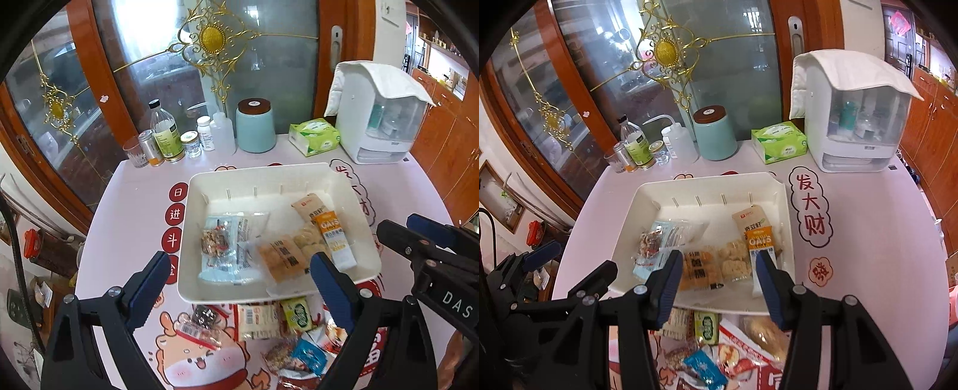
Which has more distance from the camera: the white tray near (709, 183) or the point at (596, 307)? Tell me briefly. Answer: The white tray near (709, 183) is farther.
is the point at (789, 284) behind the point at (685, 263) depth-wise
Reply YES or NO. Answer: NO.
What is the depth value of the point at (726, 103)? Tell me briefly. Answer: It's roughly 19.6 inches from the lens.
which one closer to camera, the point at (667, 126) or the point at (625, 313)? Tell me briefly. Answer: The point at (625, 313) is closest.
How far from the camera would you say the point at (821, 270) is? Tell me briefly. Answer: Around 11.3 inches.
